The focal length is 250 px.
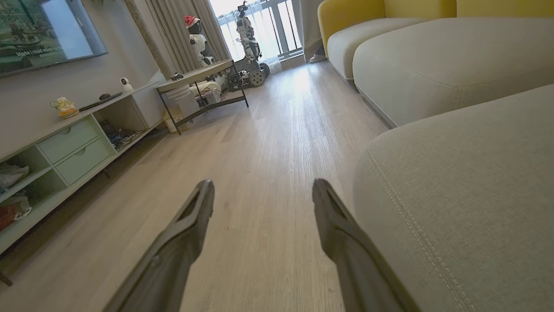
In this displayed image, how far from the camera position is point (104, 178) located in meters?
1.839

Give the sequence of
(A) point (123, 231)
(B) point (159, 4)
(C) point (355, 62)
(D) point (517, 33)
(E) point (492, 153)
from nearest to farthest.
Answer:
(E) point (492, 153) < (D) point (517, 33) < (A) point (123, 231) < (C) point (355, 62) < (B) point (159, 4)

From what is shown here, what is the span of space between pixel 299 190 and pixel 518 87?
26.96 inches

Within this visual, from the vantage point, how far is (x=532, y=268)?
0.213 meters

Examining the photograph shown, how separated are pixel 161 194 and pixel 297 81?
1.802m

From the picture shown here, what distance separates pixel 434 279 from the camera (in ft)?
0.854

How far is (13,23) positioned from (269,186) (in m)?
2.088

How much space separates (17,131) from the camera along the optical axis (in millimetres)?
1399

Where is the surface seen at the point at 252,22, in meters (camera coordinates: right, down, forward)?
(-0.345, -1.850, 3.369)

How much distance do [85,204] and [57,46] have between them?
4.206 ft

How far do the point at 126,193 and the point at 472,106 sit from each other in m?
1.645

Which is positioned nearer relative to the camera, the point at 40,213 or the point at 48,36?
the point at 40,213

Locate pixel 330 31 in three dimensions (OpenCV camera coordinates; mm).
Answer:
(548, -1280, 2553)

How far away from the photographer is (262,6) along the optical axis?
3325mm

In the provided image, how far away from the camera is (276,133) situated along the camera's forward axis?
5.140ft

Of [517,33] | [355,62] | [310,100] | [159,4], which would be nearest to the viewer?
[517,33]

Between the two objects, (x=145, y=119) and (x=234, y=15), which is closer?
(x=145, y=119)

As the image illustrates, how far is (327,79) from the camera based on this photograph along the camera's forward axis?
226.3 cm

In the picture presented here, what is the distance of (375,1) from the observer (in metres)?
2.318

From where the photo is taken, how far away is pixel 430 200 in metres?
0.318

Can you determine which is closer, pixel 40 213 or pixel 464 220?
pixel 464 220

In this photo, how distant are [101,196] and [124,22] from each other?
2157mm

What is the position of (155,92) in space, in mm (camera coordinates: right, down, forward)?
(-1131, -589, 2222)
